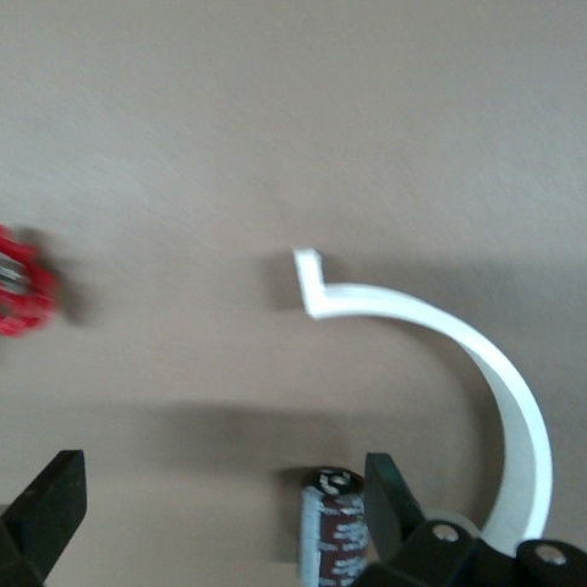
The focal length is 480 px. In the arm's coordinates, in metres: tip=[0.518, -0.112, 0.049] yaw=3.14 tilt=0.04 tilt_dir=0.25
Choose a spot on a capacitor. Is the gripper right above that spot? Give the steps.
Capacitor: pixel (333, 528)
Spot straight below the gripper: (237, 419)
Error right in the picture ~ 0.041 m
Error up in the picture ~ -0.037 m
Picture right, in the arm's axes = (cos(yaw), sin(yaw)) = (cos(3.14), sin(3.14)) = (-1.000, 0.002)
Picture up, in the arm's axes = (-sin(yaw), cos(yaw)) = (-0.002, -1.000)
Move = error right * picture right + error up * picture up = 0.041 * (-1.000, 0.002) + (-0.037) * (-0.002, -1.000) = (-0.041, 0.037) m
Goal = tip + move = (0.518, -0.112) + (-0.041, 0.037) = (0.477, -0.075) m
Distance to move = sqrt((-0.041)**2 + 0.037**2) = 0.055 m
Lined up (within 0.02 m)? 0.055 >= 0.02, so no
